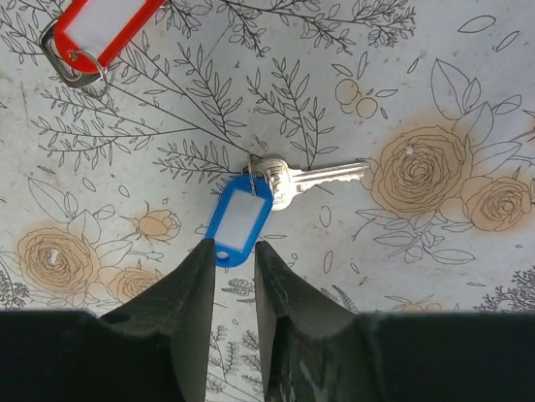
**Question:** To start with the leftmost of the two items in the image, which should the arm pick up, the red tag at <117, 1> or the blue tag at <242, 212>?
A. the red tag
B. the blue tag
**Answer:** A

**Question:** Rotate this picture by 180°. Which side is the blue tag at <242, 212> on relative to the red tag at <117, 1>, left or right?
A. left
B. right
**Answer:** A

